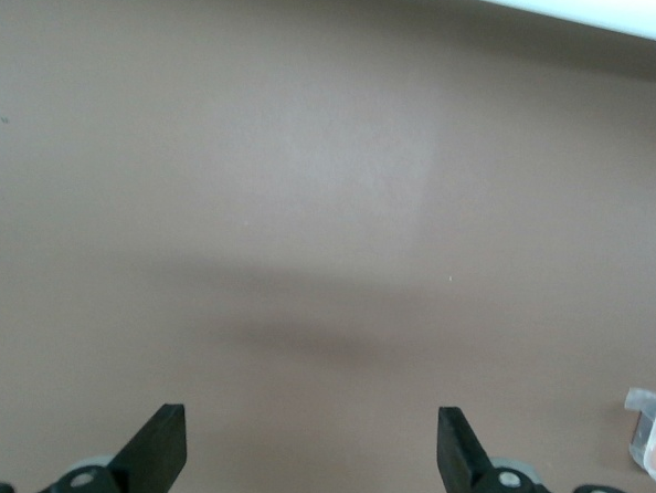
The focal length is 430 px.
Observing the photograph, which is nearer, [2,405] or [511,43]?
[511,43]

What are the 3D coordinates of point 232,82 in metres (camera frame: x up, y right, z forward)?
(0.201, -0.117, 0.530)

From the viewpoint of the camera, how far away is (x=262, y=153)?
0.54 metres

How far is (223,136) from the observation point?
0.54 m

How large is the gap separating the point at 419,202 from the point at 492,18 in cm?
24.4

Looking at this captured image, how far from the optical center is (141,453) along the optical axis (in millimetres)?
119

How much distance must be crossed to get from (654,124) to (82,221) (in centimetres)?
74.6

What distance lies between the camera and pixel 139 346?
561mm

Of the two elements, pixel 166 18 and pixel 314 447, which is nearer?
pixel 166 18

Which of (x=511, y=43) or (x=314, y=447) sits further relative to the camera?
(x=314, y=447)

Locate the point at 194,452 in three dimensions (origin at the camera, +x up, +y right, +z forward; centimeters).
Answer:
(-27.9, -18.0, 57.6)

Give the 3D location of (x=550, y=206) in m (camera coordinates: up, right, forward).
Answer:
(0.053, 0.293, 0.554)

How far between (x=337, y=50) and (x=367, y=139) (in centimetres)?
11.4

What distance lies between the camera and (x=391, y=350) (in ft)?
1.87

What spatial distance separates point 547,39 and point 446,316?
0.38m

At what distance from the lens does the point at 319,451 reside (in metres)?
0.58

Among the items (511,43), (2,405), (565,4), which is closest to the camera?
(565,4)

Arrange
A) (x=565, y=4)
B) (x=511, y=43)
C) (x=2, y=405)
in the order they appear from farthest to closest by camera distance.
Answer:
(x=2, y=405), (x=511, y=43), (x=565, y=4)

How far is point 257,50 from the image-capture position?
526 mm

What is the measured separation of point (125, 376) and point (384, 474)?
37.6cm

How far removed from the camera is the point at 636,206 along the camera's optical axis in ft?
1.82

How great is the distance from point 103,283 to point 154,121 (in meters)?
0.21

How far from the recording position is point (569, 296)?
22.31 inches
